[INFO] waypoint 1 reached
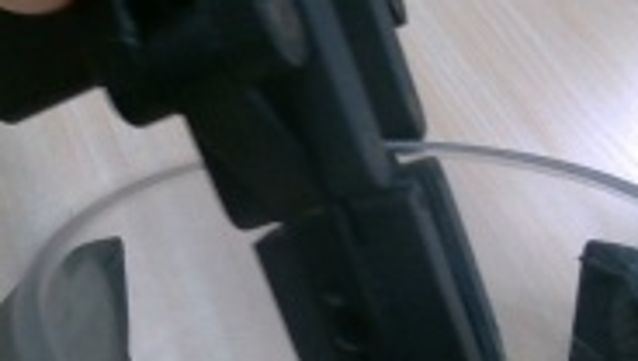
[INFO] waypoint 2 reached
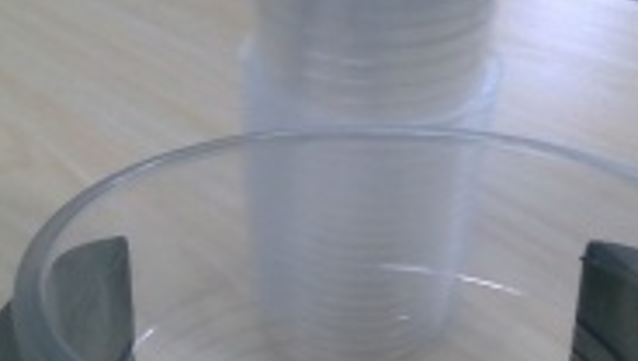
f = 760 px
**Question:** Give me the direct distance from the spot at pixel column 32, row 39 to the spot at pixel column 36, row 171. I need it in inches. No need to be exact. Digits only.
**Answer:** 5

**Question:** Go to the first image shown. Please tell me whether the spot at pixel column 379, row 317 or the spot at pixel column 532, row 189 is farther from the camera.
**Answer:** spot at pixel column 532, row 189

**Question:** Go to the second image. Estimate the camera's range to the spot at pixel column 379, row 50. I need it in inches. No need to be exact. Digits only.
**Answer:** 7

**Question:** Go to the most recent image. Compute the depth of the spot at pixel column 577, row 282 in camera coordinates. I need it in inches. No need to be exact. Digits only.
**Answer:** 4

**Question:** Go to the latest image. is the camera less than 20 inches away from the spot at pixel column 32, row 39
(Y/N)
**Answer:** Y

